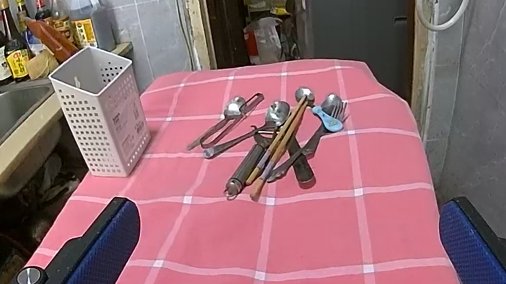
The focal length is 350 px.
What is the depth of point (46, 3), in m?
0.95
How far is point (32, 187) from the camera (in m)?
0.85
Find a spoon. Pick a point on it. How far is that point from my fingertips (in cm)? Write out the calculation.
Where the fingertips would meet: pixel (289, 196), depth ≈ 12.9 cm
Spoon: pixel (277, 113), depth ≈ 54.7 cm
Ahead = object depth - fingertip depth = 54.7 - 12.9 = 41.8 cm
Right of the fingertips ≈ -1.6 cm
Down from the fingertips ≈ -1.5 cm
Straight-line distance = √(ahead² + right² + down²) = √(41.8² + (-1.6)² + (-1.5)²) = 41.9 cm
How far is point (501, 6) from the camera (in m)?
0.76
